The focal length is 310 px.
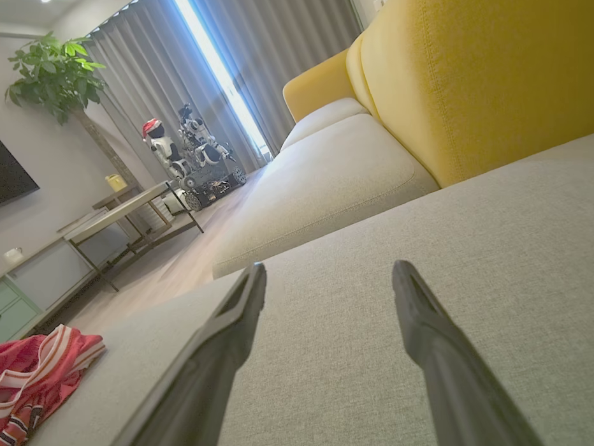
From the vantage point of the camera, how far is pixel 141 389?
0.354 metres

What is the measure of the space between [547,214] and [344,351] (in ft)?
0.747

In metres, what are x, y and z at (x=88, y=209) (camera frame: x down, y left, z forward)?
(-0.121, 1.981, 3.141)

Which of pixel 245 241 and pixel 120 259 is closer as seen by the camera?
pixel 245 241

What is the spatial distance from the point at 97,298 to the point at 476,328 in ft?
8.853

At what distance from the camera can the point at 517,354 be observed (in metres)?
0.180

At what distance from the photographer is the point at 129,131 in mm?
4016

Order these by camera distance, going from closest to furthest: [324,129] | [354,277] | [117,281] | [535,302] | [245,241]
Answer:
[535,302], [354,277], [245,241], [324,129], [117,281]

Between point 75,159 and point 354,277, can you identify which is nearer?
point 354,277

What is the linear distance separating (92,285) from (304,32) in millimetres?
3198

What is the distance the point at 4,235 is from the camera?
2396mm

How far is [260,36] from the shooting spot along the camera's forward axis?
3491mm

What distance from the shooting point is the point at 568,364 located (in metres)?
0.160

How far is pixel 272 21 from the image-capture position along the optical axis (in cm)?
342.3

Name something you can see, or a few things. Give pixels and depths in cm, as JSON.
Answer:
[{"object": "TV stand", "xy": [12, 278], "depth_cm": 201.0}, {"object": "garment", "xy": [0, 387], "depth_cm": 40.6}]

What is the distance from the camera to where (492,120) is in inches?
19.67

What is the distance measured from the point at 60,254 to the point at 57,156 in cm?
122.6

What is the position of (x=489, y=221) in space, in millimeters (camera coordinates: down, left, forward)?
(-2, -196, 305)
